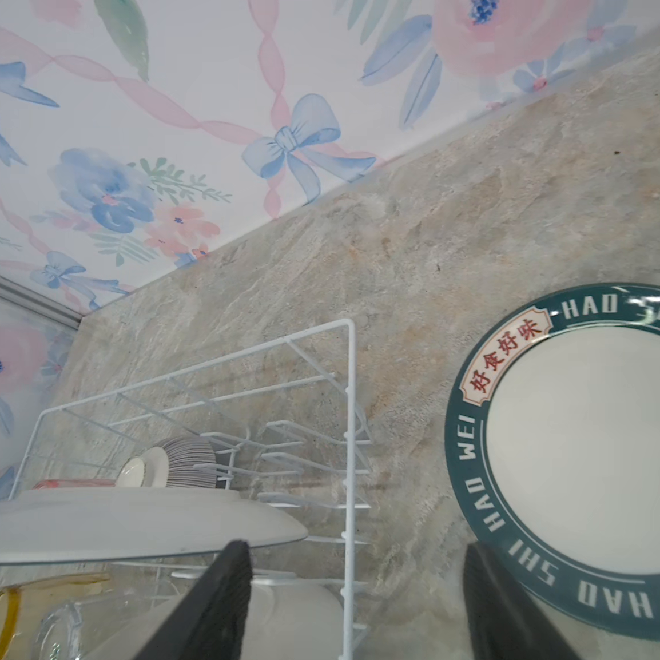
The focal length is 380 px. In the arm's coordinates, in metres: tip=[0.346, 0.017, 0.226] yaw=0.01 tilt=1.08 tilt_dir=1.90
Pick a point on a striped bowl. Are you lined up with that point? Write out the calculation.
Striped bowl: at (190, 461)
Where the gripper would land if lowered straight down: (515, 573)
Offset right in the picture ≈ -0.284 m
Offset up in the picture ≈ 0.095 m
Picture right, in the arm's axes = (cos(yaw), sin(yaw)) = (cos(0.01), sin(0.01)) = (1.000, 0.010)
Picture up, in the arm's axes = (-sin(yaw), cos(yaw)) = (-0.010, 1.000)
Move = offset right × picture right + offset up × picture up = -0.284 × (1.000, 0.010) + 0.095 × (-0.010, 1.000) = (-0.285, 0.092) m
Goal = tip + move = (0.346, 0.017) + (-0.285, 0.092) = (0.061, 0.109) m
Distance to move = √((-0.285)² + 0.092²) = 0.299 m
Lined up (within 0.02 m)? 0.299 ≥ 0.02, so no
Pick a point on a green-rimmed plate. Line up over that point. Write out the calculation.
Green-rimmed plate: at (626, 458)
Where the gripper would land if lowered straight down: (515, 573)
Offset right in the picture ≈ 0.081 m
Offset up in the picture ≈ 0.058 m
Picture right, in the arm's axes = (cos(yaw), sin(yaw)) = (cos(0.01), sin(0.01)) = (1.000, 0.010)
Picture up, in the arm's axes = (-sin(yaw), cos(yaw)) = (-0.010, 1.000)
Move = offset right × picture right + offset up × picture up = 0.081 × (1.000, 0.010) + 0.058 × (-0.010, 1.000) = (0.080, 0.059) m
Goal = tip + move = (0.346, 0.017) + (0.080, 0.059) = (0.426, 0.076) m
Distance to move = √(0.080² + 0.059²) = 0.099 m
Lined up before moving (within 0.02 m)? 0.099 ≥ 0.02, so no
